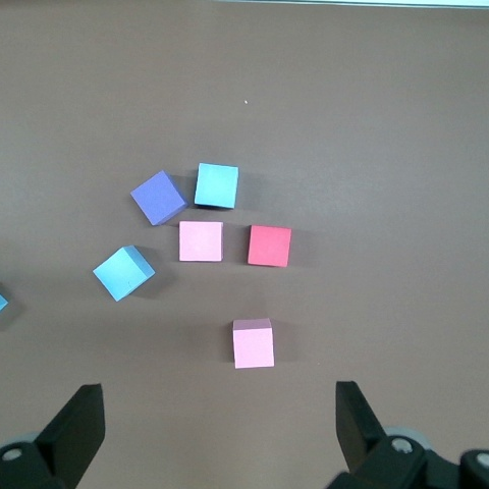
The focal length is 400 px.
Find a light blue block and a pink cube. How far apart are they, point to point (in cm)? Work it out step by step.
Light blue block: pixel (217, 178), depth ~ 59.4 cm
Pink cube: pixel (251, 333), depth ~ 60.5 cm
Difference across the image ~ 24.1 cm
Depth difference = 60.5 - 59.4 = 1.1 cm
Straight-line distance = sqrt(difference across the image**2 + depth difference**2) = sqrt(24.1**2 + 1.1**2) = 24.1 cm
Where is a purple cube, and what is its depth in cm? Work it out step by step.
Position in the image: (158, 198)
Edge pixels: (146, 180), (171, 216)
Size in the image = sqrt((171 - 146)**2 + (216 - 180)**2) = 44 px
Real size ~ 6.6 cm
Depth = focal length * real size / size in the image = 400 * 6.6 / 44 = 60.0 cm
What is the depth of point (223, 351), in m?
0.667
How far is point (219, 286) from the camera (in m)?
0.662
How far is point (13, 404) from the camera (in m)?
0.670
